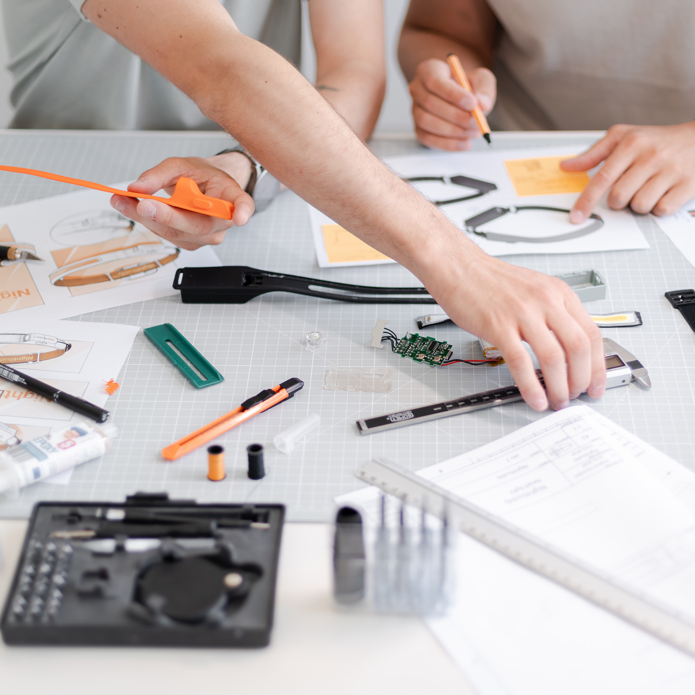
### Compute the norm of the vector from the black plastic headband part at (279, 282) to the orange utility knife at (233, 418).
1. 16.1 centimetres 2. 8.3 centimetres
1.

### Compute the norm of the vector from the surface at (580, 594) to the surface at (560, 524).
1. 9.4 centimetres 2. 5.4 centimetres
2.

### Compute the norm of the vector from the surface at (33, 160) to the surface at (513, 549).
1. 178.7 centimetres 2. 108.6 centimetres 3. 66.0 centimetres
3.

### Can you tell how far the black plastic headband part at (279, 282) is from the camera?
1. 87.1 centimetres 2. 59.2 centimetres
1.

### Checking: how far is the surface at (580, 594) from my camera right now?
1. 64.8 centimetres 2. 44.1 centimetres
1.

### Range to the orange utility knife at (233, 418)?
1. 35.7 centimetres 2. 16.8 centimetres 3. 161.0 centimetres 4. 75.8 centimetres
4.

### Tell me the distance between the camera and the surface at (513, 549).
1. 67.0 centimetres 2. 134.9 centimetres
1.

